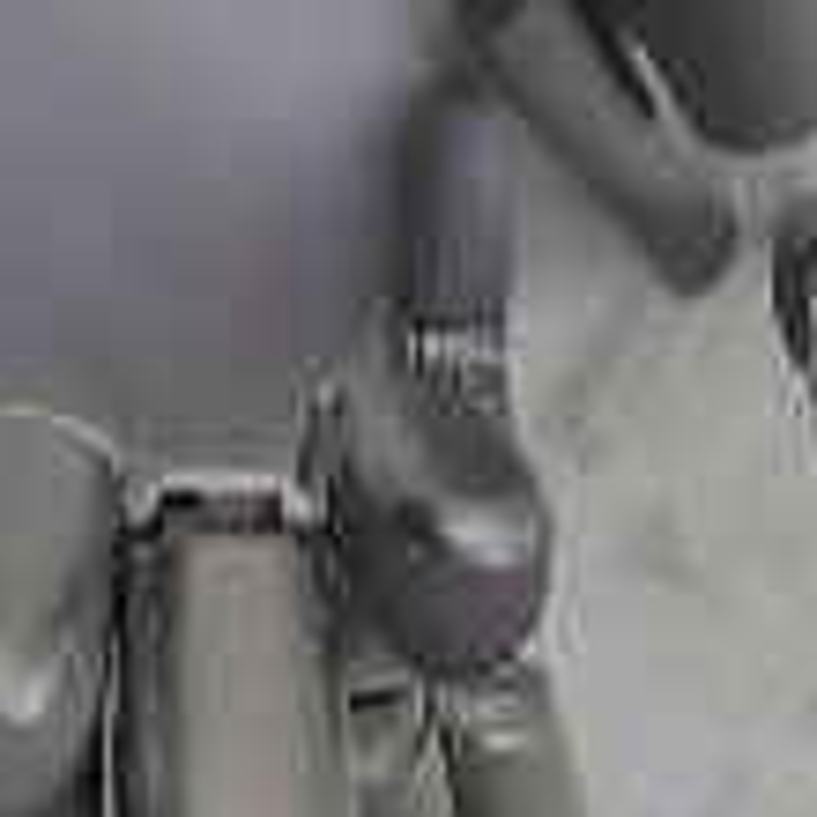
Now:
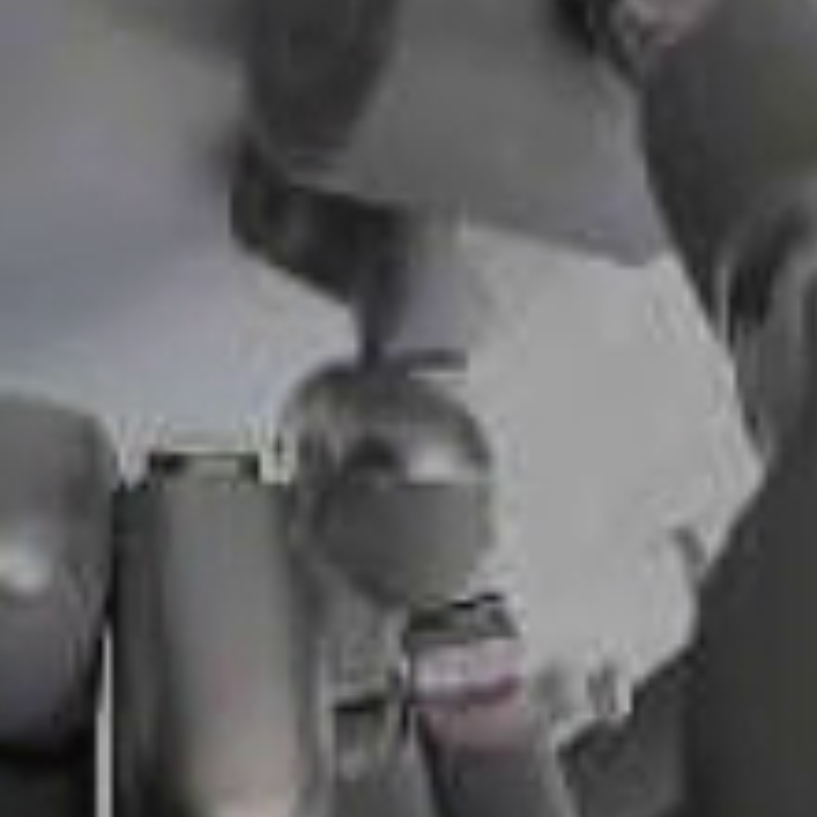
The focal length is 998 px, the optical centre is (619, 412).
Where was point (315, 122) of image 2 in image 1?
moved
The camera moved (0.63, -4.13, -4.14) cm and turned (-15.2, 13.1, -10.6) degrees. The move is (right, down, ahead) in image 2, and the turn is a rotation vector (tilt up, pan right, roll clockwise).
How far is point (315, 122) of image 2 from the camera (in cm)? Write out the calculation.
Same point in image 1: it moved, so can't triangulate
Depth by eye ≈ 10.3 cm
